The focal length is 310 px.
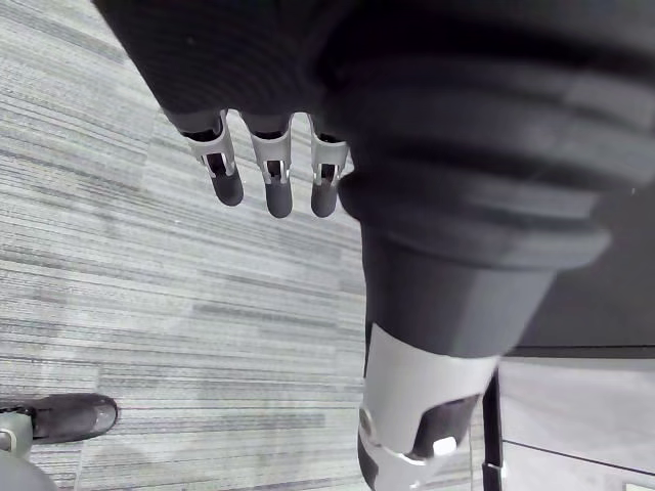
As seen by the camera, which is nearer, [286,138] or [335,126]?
[335,126]

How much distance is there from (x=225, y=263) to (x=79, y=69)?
45.3cm

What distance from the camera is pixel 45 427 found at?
1.466ft

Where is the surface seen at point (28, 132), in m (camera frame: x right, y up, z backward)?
(-0.526, 0.209, -0.528)

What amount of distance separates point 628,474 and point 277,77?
43.45 inches

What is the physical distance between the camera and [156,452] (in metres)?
0.542

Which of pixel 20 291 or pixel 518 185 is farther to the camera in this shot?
pixel 20 291

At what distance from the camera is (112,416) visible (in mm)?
510

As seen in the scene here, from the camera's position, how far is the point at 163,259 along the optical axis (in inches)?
23.57

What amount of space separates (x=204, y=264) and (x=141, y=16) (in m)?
0.621

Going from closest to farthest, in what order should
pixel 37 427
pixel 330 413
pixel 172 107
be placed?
pixel 172 107 → pixel 37 427 → pixel 330 413

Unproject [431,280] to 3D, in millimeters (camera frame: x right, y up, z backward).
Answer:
(19, -5, -62)

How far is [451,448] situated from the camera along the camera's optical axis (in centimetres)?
8.6

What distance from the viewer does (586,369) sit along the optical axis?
0.838 m

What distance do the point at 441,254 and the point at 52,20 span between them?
2.881 ft

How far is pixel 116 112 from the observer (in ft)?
1.984

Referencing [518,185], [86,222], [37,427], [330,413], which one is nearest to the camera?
[518,185]

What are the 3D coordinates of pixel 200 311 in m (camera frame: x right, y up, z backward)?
(-0.269, -0.112, -0.616)

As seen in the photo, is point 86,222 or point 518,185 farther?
point 86,222

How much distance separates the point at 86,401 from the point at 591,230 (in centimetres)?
66.3

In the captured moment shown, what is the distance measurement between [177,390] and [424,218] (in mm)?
654

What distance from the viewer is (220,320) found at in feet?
2.075

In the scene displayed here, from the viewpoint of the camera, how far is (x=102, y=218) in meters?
0.561
